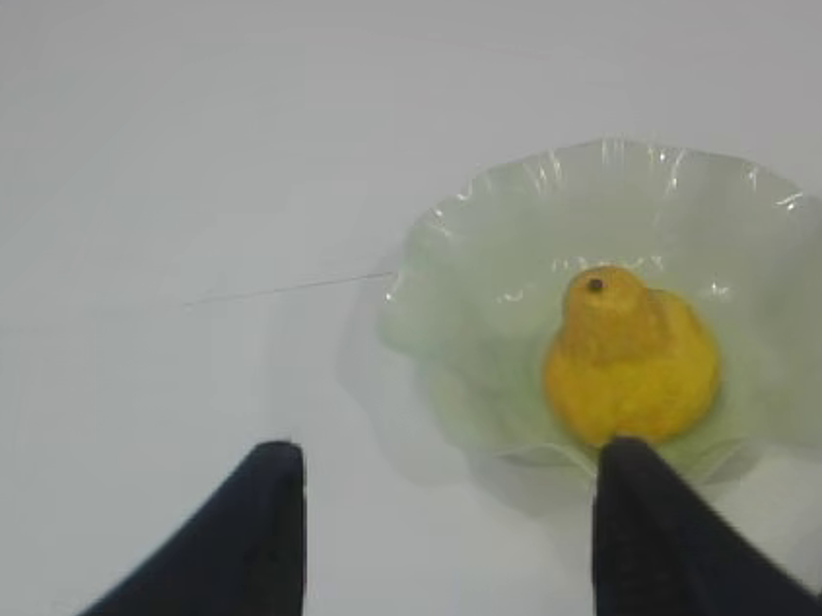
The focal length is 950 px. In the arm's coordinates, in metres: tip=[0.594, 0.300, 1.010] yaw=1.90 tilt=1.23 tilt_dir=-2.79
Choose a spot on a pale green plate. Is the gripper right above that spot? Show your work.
Pale green plate: pixel (803, 311)
Spot straight below the gripper: below the picture
Offset right in the picture ≈ 0.154 m
Offset up in the picture ≈ 0.244 m
Picture right, in the arm's axes = (cos(yaw), sin(yaw)) = (cos(1.90), sin(1.90)) = (-0.323, 0.946)
Picture up, in the arm's axes = (-sin(yaw), cos(yaw)) = (-0.946, -0.323)
Move = offset right · picture right + offset up · picture up = 0.154 · (-0.323, 0.946) + 0.244 · (-0.946, -0.323) = (-0.281, 0.067) m
Goal = tip + move = (0.594, 0.300) + (-0.281, 0.067) = (0.313, 0.367) m
Length of the move = √((-0.281)² + 0.067²) = 0.289 m
Lined up (within 0.02 m)? 0.289 ≥ 0.02, so no
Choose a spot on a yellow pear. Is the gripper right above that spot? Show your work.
Yellow pear: pixel (630, 370)
Spot straight below the gripper: below the picture
Offset right in the picture ≈ 0.066 m
Offset up in the picture ≈ 0.190 m
Picture right, in the arm's axes = (cos(yaw), sin(yaw)) = (cos(1.90), sin(1.90)) = (-0.323, 0.946)
Picture up, in the arm's axes = (-sin(yaw), cos(yaw)) = (-0.946, -0.323)
Move = offset right · picture right + offset up · picture up = 0.066 · (-0.323, 0.946) + 0.190 · (-0.946, -0.323) = (-0.201, 0.001) m
Goal = tip + move = (0.594, 0.300) + (-0.201, 0.001) = (0.393, 0.301) m
Length of the move = √((-0.201)² + 0.001²) = 0.201 m
Lined up (within 0.02 m)? 0.201 ≥ 0.02, so no
